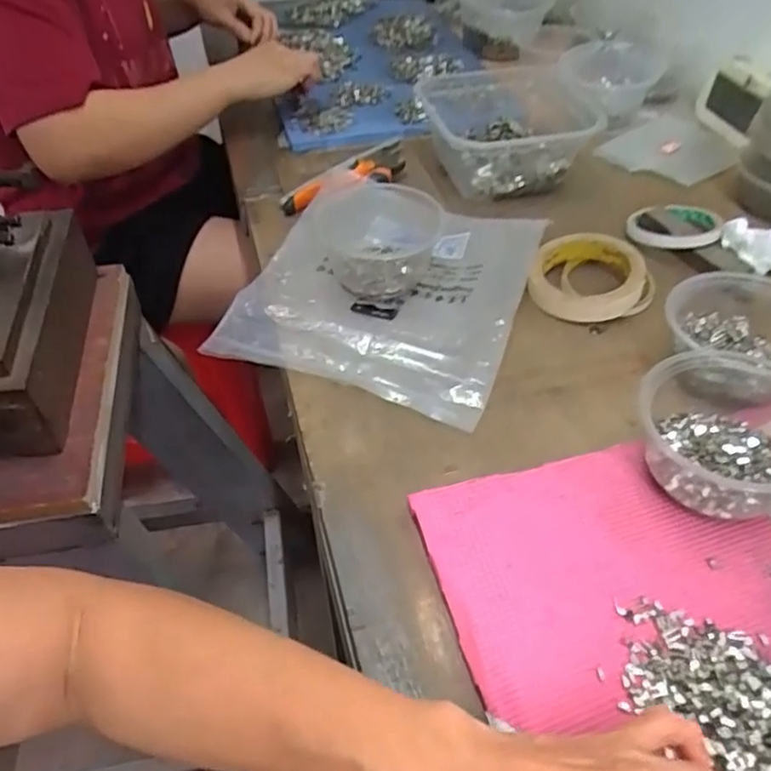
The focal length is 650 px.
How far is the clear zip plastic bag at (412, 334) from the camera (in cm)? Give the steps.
Opposite edges: (241, 290), (499, 365)
Real span ≈ 24.4 cm
Span in the image = √((499 − 241)² + (365 − 290)²) = 269 px
Distance = focal length × real span / span in the image = 650 × 24.4 / 269 = 59.0 cm
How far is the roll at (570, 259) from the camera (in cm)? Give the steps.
Opposite edges: (527, 279), (647, 279)
Real span ≈ 10.9 cm
Span in the image = 647 − 527 = 120 px
Distance = focal length × real span / span in the image = 650 × 10.9 / 120 = 59.0 cm
